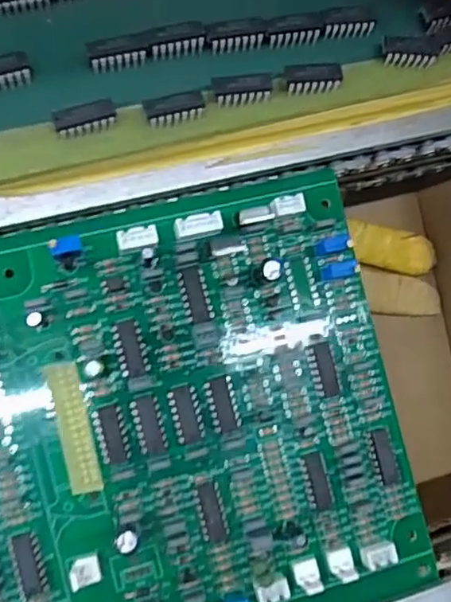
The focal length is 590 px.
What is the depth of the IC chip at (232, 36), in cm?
18.9
